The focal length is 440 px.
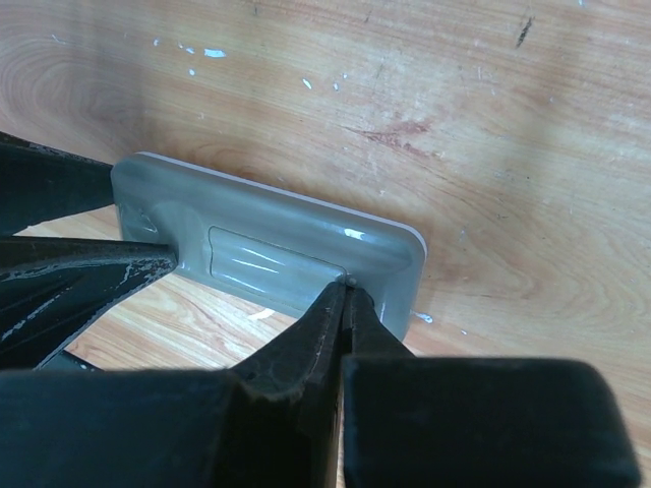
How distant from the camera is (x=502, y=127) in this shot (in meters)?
0.127

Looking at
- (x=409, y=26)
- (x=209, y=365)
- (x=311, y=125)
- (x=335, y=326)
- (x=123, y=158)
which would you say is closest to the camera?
(x=335, y=326)

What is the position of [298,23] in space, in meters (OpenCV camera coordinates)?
(-0.008, -0.072, 0.142)

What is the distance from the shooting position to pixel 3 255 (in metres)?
0.129

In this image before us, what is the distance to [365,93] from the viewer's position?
142 millimetres

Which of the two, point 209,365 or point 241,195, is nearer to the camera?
point 241,195

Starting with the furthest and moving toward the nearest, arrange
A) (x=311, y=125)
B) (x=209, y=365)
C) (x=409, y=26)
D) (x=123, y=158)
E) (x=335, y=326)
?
(x=209, y=365)
(x=123, y=158)
(x=311, y=125)
(x=409, y=26)
(x=335, y=326)

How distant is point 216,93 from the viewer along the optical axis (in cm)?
16.7

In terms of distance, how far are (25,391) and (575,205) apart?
0.450 ft

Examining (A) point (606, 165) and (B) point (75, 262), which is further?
(B) point (75, 262)

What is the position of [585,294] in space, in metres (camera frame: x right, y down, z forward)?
(0.086, 0.017, 0.136)

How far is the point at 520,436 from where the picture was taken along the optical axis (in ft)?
0.097

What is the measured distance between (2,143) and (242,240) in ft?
0.286

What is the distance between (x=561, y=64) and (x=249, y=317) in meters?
0.163

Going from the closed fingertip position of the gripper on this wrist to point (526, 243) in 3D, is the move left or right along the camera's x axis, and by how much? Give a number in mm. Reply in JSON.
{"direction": "right", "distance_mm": 59}

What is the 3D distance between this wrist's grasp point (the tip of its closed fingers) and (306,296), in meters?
0.018

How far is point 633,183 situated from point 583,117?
0.024 metres

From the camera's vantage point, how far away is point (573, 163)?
122mm

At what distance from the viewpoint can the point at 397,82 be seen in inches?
5.34

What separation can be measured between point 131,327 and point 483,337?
7.71 inches

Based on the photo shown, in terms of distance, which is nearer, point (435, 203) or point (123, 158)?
point (435, 203)

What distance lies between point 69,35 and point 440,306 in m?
0.186

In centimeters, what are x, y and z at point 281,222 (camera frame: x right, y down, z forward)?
(-1.5, -0.8, 15.5)

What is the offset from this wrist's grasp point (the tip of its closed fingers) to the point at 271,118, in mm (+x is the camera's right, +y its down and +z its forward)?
(-27, -63, 12)

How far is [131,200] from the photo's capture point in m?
0.182

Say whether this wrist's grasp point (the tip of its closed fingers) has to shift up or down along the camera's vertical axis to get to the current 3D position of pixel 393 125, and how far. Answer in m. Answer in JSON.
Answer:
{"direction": "up", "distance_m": 0.056}

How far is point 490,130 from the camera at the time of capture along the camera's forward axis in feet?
0.423
